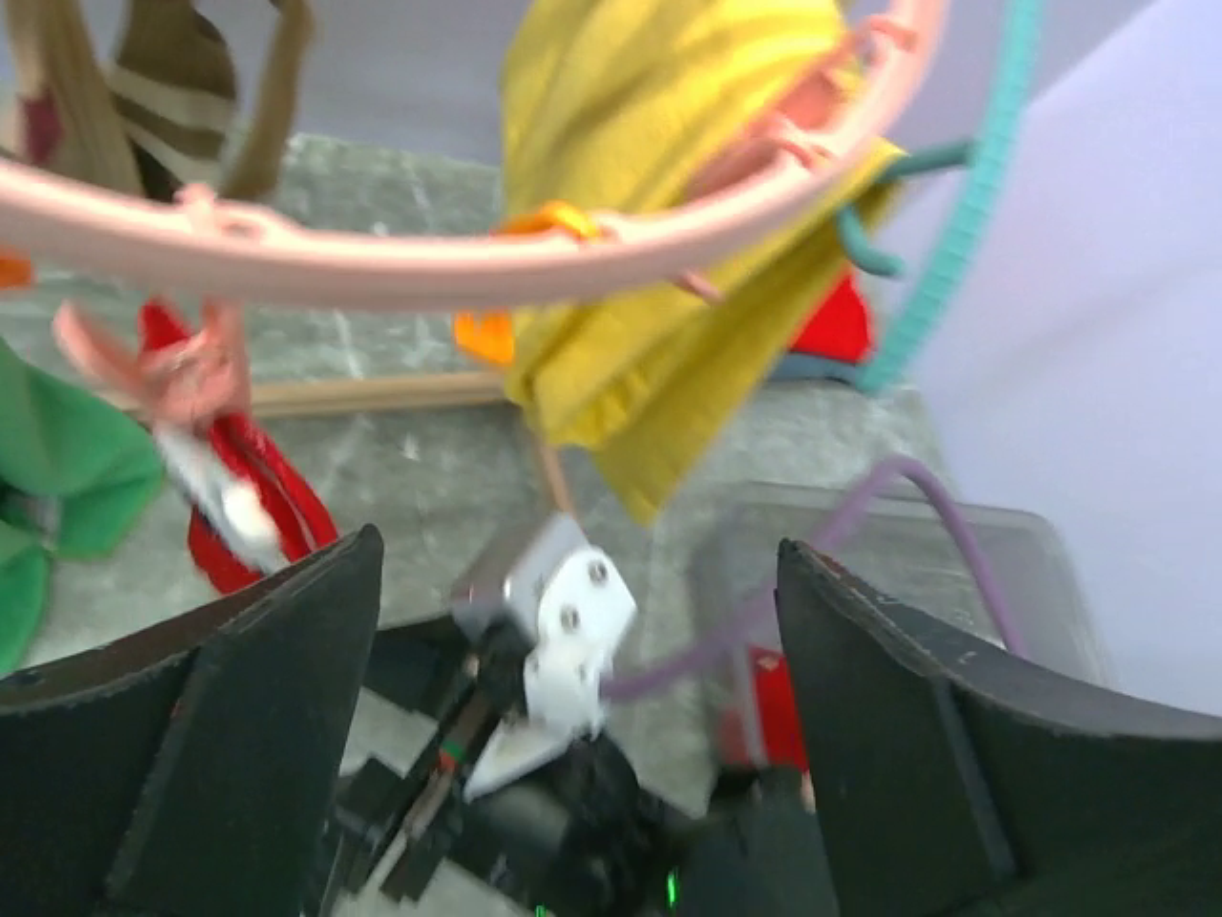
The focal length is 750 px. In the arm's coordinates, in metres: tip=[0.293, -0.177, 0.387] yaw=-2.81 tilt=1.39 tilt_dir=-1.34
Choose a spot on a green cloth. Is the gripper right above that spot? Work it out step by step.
Green cloth: pixel (73, 453)
Going straight down, the gripper lands at: (478, 624)
Offset right in the image ≈ -0.152 m
Offset up in the image ≈ 0.132 m
Image right, in the arm's axes = (cos(yaw), sin(yaw)) = (cos(-2.81), sin(-2.81)) = (-0.946, -0.326)
Image up, in the arm's axes = (-sin(yaw), cos(yaw)) = (0.326, -0.946)
Move = offset right · image right + offset up · image up = -0.152 · (-0.946, -0.326) + 0.132 · (0.326, -0.946) = (0.187, -0.075) m
Goal = tip + move = (0.293, -0.177) + (0.187, -0.075) = (0.480, -0.252) m
Distance to move = √(0.187² + (-0.075)²) = 0.201 m
Lined up (within 0.02 m)? 0.201 ≥ 0.02, so no
